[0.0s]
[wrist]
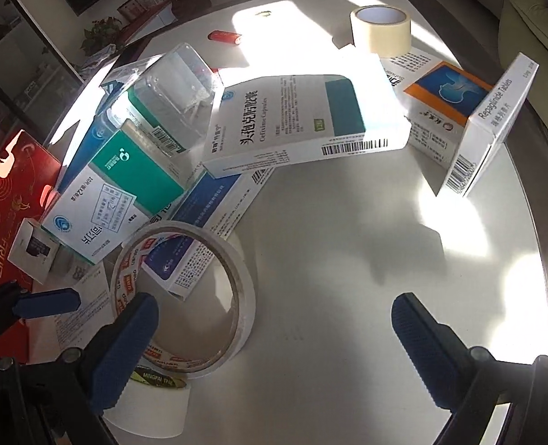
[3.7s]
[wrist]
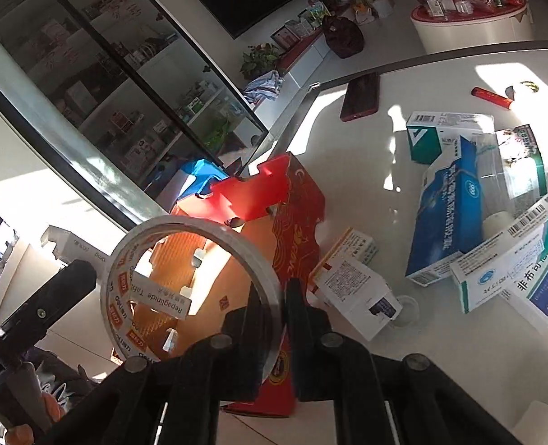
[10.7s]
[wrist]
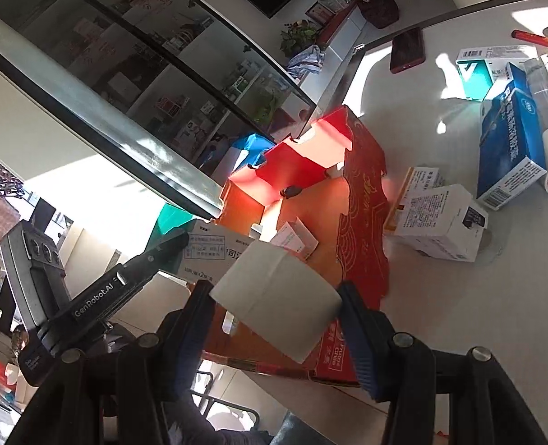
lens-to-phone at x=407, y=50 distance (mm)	413
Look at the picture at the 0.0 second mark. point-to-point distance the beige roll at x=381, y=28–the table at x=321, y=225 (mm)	151
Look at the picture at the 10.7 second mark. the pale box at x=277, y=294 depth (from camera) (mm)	92
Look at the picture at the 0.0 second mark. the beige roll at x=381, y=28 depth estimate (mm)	153
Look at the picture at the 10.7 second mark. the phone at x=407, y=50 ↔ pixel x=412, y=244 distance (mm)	422
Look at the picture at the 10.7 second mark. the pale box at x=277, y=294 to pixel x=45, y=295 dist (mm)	171
